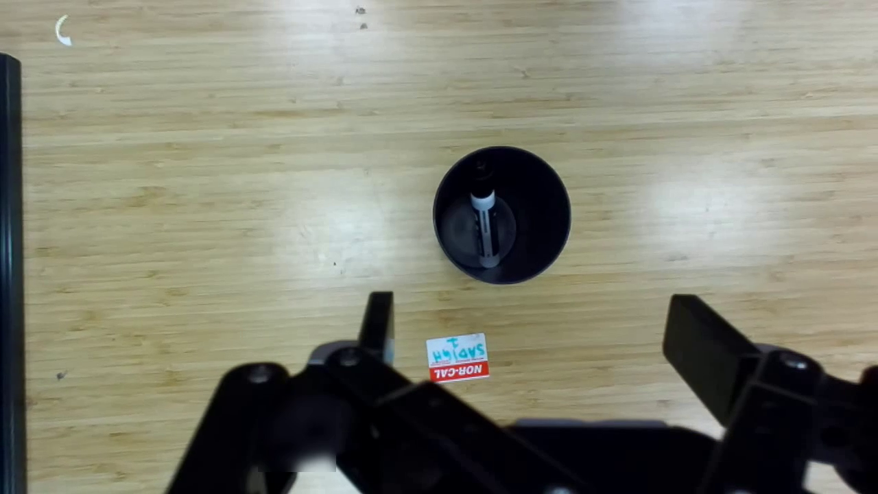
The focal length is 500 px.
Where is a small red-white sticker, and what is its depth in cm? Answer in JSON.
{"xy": [455, 352], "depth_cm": 43.9}
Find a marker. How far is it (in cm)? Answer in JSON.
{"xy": [483, 197], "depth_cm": 34.7}
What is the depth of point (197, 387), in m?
0.427
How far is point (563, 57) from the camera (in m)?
0.448
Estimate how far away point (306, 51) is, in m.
0.437
